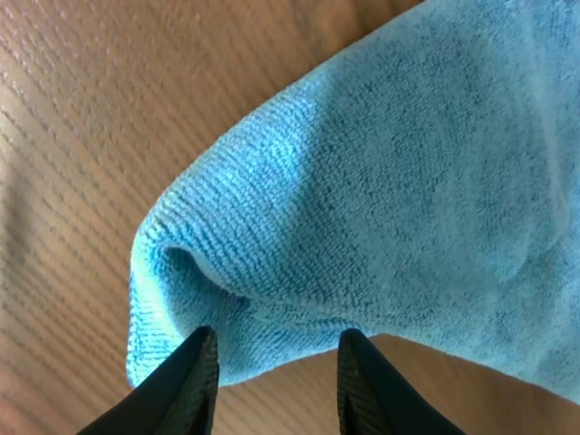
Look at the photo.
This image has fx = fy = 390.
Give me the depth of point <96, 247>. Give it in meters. 0.123 m.
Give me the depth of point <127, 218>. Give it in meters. 0.125 m.
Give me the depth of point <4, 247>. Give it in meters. 0.114 m.
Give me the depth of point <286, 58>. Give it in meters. 0.129 m.
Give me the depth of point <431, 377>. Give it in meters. 0.196 m.
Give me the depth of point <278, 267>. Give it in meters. 0.109 m.
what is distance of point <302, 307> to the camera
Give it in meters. 0.117 m.
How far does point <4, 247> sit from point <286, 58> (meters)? 0.106 m.
